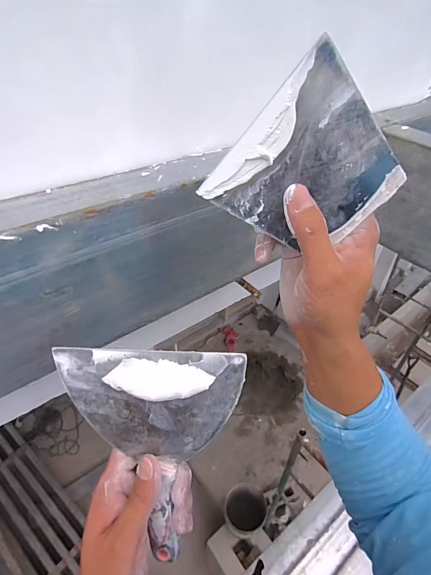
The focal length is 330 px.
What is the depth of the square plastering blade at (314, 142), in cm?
21.4
